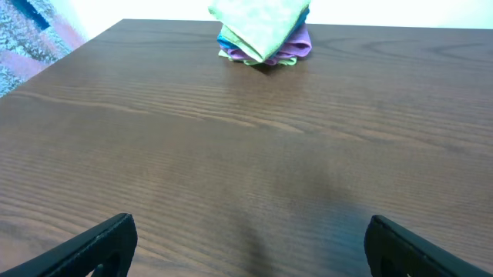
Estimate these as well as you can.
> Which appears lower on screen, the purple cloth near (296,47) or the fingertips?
the fingertips
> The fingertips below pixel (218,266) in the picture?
no
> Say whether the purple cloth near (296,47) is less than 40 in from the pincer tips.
yes
